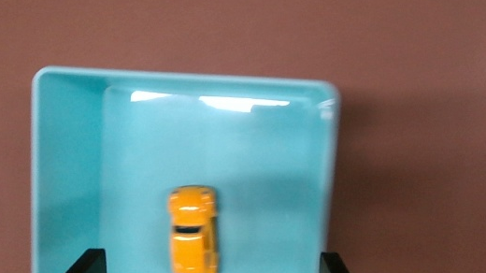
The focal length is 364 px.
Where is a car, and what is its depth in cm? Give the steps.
Location: (192, 235)
Edge pixels: (171, 236), (216, 235)
Size in the image = √((216 − 171)² + (236 − 235)²) = 45 px
Physical size ≈ 4.5 cm
Distance = focal length × physical size ÷ size in the image = 364 × 4.5 ÷ 45 = 36.4 cm
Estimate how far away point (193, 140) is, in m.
0.385
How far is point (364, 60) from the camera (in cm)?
36.0
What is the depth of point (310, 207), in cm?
37.1
